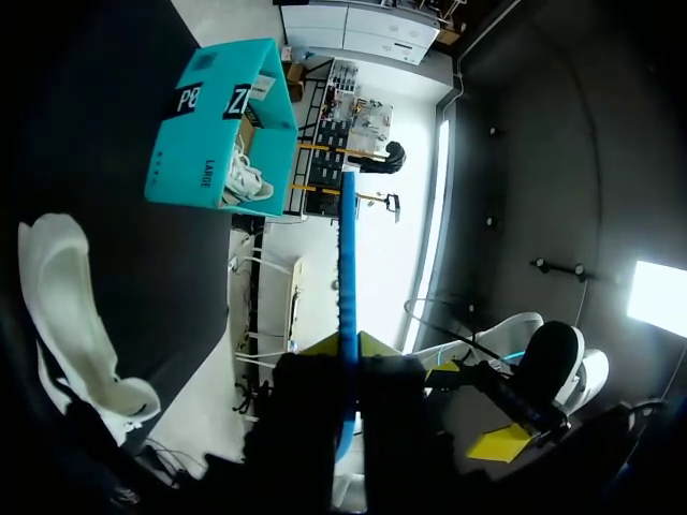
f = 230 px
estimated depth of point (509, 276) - 2.46 meters
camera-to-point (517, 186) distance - 2.37 meters
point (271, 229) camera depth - 3.07 meters
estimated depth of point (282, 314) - 3.27 meters
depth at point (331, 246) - 3.19 meters
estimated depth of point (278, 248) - 3.11 meters
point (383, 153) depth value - 3.12 meters
